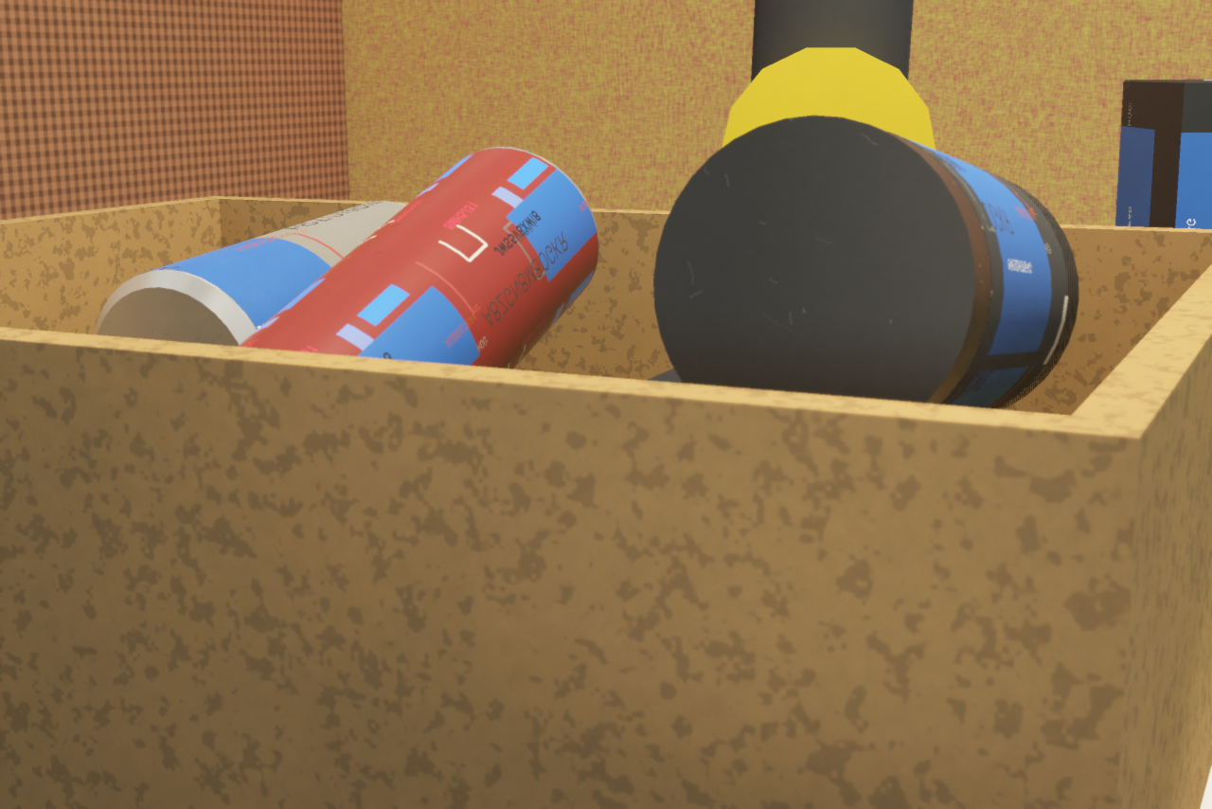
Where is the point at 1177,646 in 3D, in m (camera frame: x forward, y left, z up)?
(0.292, -0.103, -0.044)

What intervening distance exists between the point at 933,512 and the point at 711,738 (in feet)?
0.17

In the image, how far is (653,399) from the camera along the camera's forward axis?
249 millimetres

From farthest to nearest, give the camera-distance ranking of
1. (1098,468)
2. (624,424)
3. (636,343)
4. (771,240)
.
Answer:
(636,343) → (771,240) → (624,424) → (1098,468)

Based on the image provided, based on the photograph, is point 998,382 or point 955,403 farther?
point 998,382

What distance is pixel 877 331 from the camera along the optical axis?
31.5 cm

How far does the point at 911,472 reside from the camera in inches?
9.17

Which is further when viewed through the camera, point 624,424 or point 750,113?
point 750,113

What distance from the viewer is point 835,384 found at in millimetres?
319

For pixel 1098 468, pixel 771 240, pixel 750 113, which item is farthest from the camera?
pixel 750 113

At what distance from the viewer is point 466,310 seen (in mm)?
407

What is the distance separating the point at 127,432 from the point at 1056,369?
0.31m

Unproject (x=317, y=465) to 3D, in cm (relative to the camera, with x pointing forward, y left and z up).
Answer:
(27.9, 5.0, -1.1)

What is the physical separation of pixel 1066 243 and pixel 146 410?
237 millimetres

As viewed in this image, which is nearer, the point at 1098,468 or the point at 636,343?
the point at 1098,468

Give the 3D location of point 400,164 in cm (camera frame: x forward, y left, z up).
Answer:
(422.1, 53.9, 62.8)

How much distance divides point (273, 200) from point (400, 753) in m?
0.39

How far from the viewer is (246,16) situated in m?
3.85

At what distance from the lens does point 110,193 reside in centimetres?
346.7

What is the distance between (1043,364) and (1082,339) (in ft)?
0.37

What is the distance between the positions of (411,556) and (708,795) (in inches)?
2.51

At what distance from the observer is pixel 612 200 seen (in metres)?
3.99

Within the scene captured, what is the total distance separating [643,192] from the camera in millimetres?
3953
